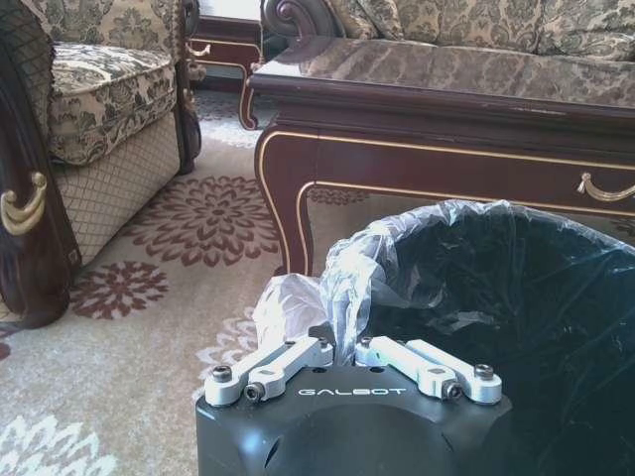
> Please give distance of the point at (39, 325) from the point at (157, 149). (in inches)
That's roughly 23.3 in.
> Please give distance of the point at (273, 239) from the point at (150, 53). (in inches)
That's roughly 24.7 in.
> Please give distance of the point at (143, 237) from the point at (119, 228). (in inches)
That's roughly 2.8 in.
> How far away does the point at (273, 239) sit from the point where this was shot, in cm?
Looks like 111.1 cm.
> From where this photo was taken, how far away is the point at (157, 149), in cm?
I'd say 115.2 cm.
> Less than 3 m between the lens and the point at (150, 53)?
yes
